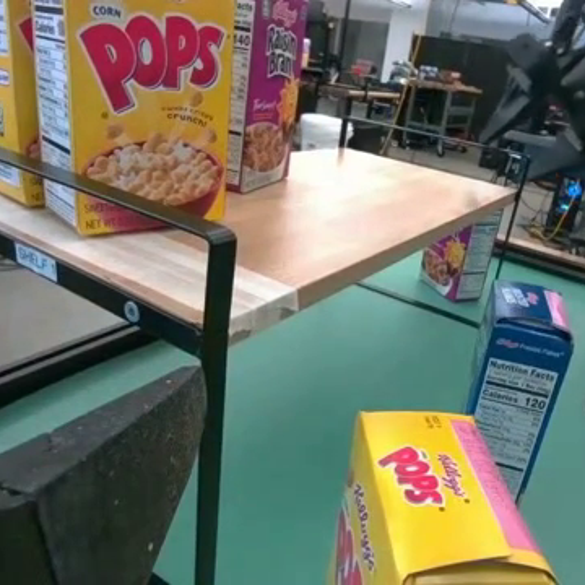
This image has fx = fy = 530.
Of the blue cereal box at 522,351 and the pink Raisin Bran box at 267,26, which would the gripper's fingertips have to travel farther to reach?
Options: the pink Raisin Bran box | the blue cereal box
the pink Raisin Bran box
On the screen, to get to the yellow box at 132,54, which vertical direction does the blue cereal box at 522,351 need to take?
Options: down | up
up
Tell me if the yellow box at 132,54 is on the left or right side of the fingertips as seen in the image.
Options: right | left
left
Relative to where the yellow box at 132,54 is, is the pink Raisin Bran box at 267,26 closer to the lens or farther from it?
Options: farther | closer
farther
